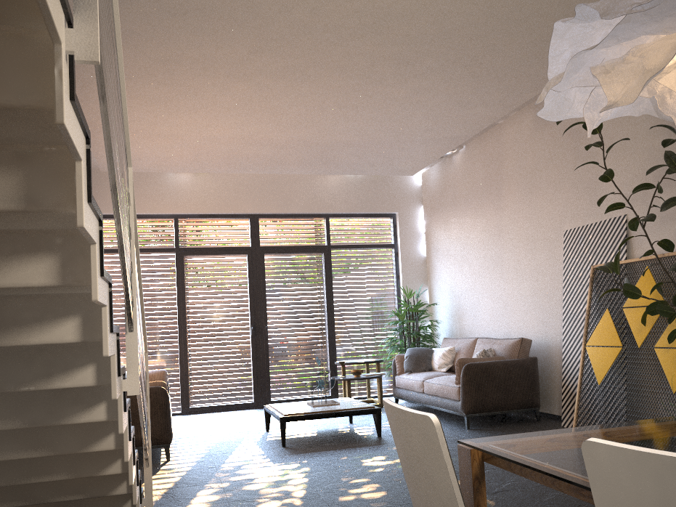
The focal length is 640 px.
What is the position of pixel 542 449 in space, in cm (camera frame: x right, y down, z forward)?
(65, 62, 201)

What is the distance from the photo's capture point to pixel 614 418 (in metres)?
5.44

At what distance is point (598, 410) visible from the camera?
5922 millimetres

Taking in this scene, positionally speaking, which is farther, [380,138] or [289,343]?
[289,343]

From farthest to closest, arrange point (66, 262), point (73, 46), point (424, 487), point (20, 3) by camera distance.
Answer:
point (66, 262), point (424, 487), point (73, 46), point (20, 3)

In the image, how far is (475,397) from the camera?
21.7 ft

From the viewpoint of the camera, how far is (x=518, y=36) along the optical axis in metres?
5.32

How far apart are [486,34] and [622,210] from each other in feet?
6.75

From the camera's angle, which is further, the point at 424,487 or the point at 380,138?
the point at 380,138

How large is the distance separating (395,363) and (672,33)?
7505 mm

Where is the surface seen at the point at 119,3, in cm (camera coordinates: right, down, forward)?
(-149, -170, 452)

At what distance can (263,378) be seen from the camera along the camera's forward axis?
9.52 metres

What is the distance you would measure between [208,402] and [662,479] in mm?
8893

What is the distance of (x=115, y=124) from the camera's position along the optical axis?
213 centimetres

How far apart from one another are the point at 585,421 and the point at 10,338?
5122mm

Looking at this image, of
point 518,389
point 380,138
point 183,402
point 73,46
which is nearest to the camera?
point 73,46

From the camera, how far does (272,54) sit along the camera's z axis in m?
5.43

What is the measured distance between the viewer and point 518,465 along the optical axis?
194 cm

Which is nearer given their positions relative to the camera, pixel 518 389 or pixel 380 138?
pixel 518 389

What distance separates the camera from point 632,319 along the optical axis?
5481mm

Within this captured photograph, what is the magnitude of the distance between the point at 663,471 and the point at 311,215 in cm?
914

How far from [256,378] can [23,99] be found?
8.39 metres

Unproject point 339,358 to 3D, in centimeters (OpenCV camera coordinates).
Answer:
(2, 163, 993)
